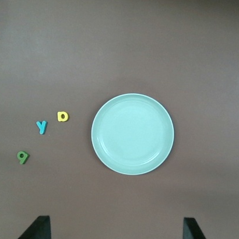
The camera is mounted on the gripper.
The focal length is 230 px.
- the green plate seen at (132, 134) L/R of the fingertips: right
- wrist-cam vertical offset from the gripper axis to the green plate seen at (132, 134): 1.1 in up
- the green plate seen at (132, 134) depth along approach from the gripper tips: 15.9 in
